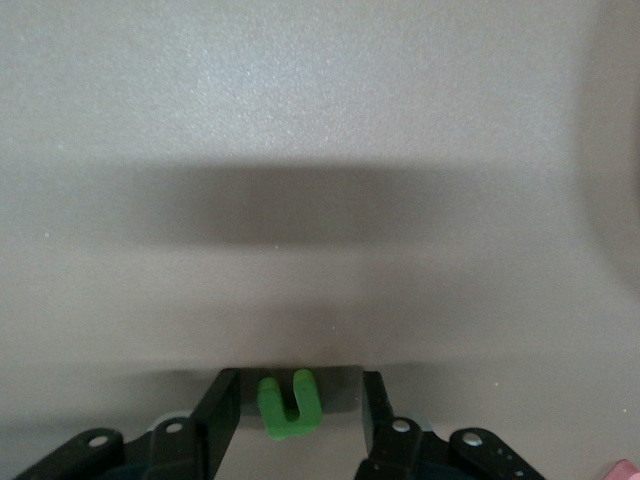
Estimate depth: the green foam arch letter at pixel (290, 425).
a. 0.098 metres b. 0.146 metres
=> b. 0.146 metres
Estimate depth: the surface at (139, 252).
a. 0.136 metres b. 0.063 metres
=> a. 0.136 metres
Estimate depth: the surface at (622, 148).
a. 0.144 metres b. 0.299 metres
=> a. 0.144 metres
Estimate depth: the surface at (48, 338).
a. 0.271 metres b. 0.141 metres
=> b. 0.141 metres
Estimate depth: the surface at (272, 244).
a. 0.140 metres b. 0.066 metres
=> a. 0.140 metres
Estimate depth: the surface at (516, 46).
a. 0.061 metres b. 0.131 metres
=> b. 0.131 metres
